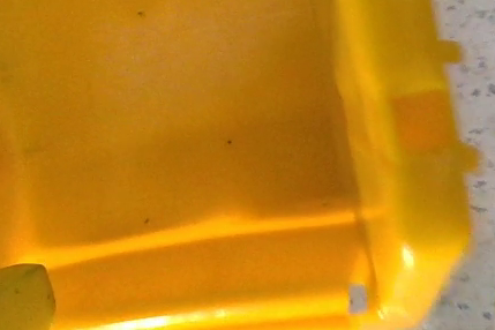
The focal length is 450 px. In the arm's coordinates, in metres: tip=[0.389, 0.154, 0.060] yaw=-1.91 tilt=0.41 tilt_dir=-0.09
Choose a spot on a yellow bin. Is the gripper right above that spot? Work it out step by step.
Yellow bin: pixel (174, 98)
Going straight down, the gripper lands at: (274, 284)
Offset right in the image ≈ -0.033 m
Offset up in the image ≈ 0.038 m
Image right, in the arm's axes = (cos(yaw), sin(yaw)) = (cos(-1.91), sin(-1.91)) = (-0.333, -0.943)
Image up, in the arm's axes = (-sin(yaw), cos(yaw)) = (0.943, -0.333)
Move = offset right · image right + offset up · image up = -0.033 · (-0.333, -0.943) + 0.038 · (0.943, -0.333) = (0.047, 0.018) m
New position = tip + move = (0.389, 0.154) + (0.047, 0.018) = (0.436, 0.172) m
Length of the move = √(0.047² + 0.018²) = 0.050 m
Lined up (within 0.02 m)? 0.050 ≥ 0.02, so no
